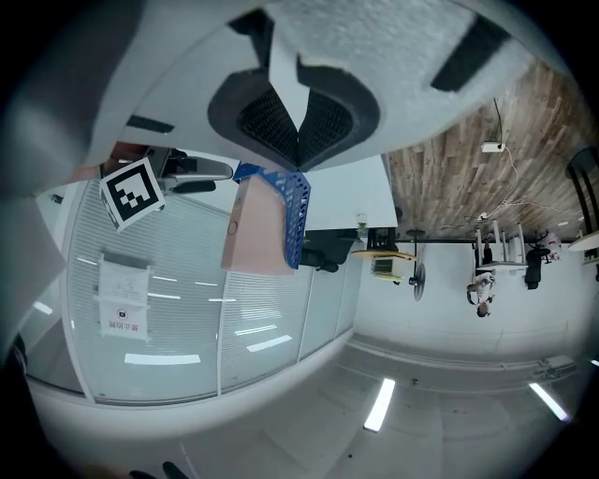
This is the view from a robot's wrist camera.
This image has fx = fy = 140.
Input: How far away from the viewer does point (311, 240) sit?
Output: 1.4 m
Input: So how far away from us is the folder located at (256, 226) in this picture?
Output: 0.3 m
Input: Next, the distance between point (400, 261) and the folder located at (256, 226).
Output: 1.9 m
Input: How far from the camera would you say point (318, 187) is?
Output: 0.5 m
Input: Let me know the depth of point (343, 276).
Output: 2.6 m
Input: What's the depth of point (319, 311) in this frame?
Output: 2.0 m
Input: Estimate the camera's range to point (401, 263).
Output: 1.6 m
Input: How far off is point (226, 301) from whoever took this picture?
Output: 1.0 m
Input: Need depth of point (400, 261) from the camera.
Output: 1.6 m
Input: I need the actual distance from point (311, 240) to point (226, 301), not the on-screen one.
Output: 0.9 m
